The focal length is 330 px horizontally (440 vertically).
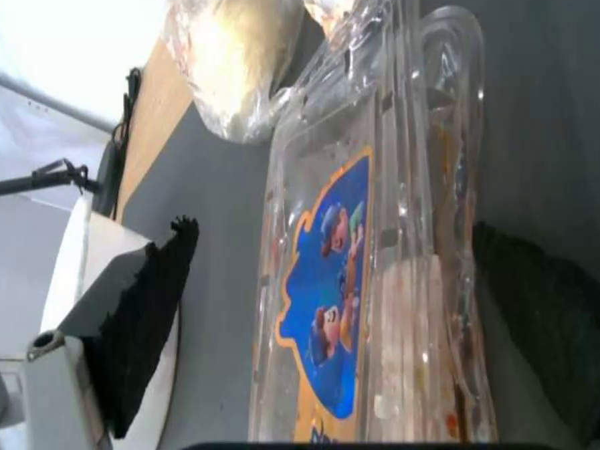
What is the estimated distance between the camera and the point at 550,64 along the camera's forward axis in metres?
0.115

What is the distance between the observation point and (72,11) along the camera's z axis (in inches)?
24.95

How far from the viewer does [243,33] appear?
21.3 centimetres

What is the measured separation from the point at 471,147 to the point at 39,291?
1211mm

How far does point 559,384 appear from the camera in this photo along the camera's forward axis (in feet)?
0.258

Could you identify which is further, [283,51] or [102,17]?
[102,17]

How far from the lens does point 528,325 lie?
0.293ft

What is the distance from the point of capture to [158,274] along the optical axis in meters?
0.099

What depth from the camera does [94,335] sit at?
73mm

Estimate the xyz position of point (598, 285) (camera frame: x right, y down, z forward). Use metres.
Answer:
(0.074, 0.011, 0.079)

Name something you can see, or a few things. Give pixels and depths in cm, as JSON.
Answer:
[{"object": "box", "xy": [332, 271], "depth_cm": 12.3}]

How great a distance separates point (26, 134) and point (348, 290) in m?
1.005

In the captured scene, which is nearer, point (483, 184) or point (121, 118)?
point (483, 184)

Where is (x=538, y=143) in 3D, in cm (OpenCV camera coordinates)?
(8.5, -2.2, 11.4)

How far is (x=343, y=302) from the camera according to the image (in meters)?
0.115

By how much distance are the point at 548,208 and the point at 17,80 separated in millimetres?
1002

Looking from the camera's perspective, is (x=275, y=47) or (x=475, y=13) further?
(x=275, y=47)

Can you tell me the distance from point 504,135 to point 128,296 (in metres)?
0.134
